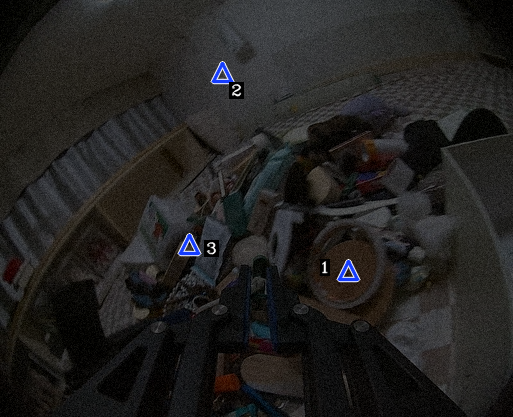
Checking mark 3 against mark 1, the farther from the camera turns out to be mark 3.
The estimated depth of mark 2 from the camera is 40in.
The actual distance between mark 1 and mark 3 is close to 10in.
